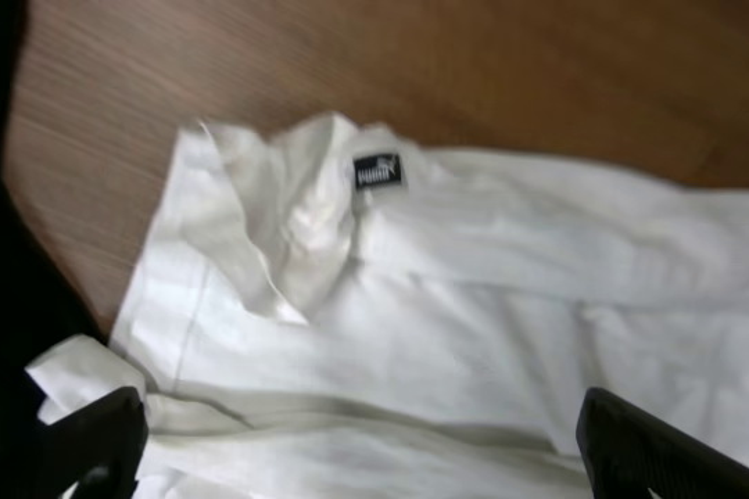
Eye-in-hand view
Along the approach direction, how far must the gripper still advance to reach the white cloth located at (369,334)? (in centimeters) about 10.4 cm
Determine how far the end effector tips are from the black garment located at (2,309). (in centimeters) about 17.1 cm
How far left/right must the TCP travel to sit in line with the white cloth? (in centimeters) right by 0.3 cm
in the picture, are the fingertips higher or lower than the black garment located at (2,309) lower
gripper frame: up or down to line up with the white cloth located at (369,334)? down
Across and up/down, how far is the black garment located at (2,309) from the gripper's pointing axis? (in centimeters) left by 14.7 cm and down by 3.0 cm
